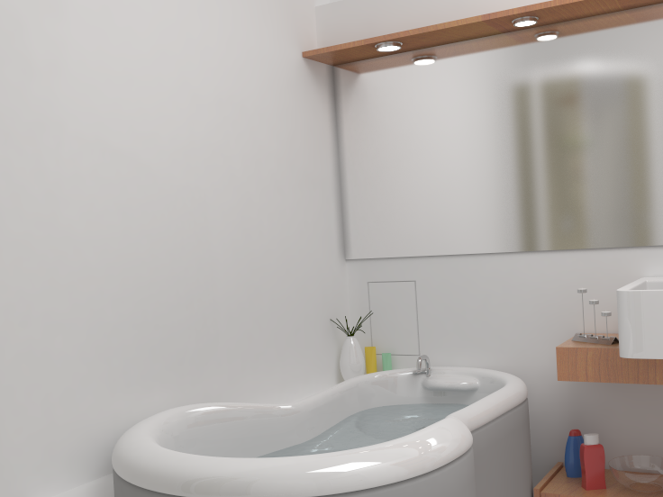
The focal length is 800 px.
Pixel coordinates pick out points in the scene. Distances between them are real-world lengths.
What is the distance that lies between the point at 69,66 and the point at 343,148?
1571 millimetres

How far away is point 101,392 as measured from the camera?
2357 millimetres

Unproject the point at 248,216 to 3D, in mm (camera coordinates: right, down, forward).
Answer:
(-318, -122, 3045)

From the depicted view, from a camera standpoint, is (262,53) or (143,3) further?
(262,53)

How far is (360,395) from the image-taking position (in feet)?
10.6

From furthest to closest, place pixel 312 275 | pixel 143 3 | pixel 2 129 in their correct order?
pixel 312 275 > pixel 143 3 > pixel 2 129

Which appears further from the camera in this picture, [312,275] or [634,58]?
[312,275]

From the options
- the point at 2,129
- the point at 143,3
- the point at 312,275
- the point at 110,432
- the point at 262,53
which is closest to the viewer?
the point at 2,129

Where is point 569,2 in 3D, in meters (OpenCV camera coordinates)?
(0.84, -0.87, 2.88)

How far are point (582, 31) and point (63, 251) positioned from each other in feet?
6.89

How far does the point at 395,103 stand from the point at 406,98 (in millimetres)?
55

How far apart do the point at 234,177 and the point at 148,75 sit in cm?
54

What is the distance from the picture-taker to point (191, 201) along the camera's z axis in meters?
2.76

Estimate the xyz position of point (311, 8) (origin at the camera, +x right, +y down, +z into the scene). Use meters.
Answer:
(-0.09, -1.05, 3.53)

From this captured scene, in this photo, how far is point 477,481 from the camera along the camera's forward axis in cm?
255

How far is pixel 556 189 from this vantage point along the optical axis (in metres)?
3.19

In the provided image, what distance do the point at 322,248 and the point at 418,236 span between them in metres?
0.42

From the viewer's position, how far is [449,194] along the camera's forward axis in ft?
11.2

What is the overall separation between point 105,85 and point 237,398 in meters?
1.21

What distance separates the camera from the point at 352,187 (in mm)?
3648

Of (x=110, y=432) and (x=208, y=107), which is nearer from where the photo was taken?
(x=110, y=432)

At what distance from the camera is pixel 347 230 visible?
3674mm

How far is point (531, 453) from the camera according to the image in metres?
3.00
